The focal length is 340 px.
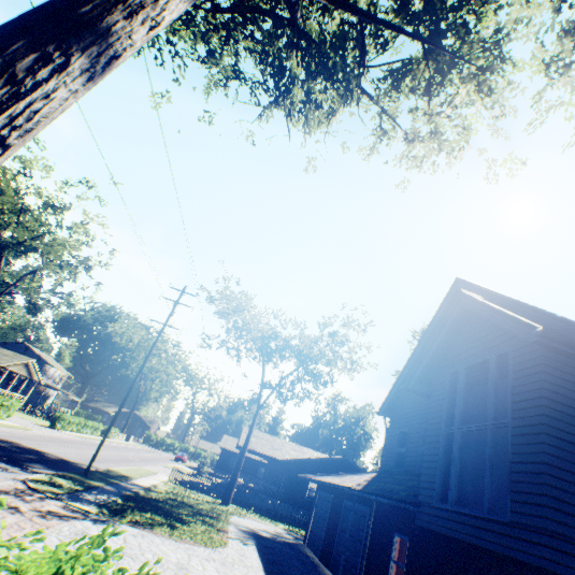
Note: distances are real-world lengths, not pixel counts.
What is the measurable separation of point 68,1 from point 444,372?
10.6 m

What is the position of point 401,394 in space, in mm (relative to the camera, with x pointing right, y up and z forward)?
(5090, -4798, 14852)

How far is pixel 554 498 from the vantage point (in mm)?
5393

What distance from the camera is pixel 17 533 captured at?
830cm

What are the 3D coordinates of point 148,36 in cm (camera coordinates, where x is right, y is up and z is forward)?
(-111, 203, 291)

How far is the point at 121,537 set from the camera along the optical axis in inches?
414

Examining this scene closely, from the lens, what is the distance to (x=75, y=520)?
34.9ft

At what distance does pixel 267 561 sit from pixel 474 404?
34.1 feet

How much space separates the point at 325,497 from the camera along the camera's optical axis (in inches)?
787

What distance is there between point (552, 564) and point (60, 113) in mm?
8167

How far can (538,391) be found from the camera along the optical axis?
20.7 feet

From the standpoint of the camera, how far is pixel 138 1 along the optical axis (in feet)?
9.01

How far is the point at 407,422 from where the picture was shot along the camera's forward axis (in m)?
13.3

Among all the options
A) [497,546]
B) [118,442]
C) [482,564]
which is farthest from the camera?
[118,442]

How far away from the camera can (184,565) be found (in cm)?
988

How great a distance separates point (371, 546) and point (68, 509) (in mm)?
10726

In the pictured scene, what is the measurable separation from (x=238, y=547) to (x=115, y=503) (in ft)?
17.7

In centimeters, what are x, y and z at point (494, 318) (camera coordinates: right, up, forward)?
(475, -73, 762)

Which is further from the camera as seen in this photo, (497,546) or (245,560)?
(245,560)

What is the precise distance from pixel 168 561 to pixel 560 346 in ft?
37.7

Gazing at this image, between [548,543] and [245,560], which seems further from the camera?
[245,560]

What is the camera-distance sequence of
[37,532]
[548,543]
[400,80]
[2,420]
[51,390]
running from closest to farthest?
1. [37,532]
2. [548,543]
3. [400,80]
4. [2,420]
5. [51,390]

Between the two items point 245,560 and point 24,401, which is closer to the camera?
point 245,560
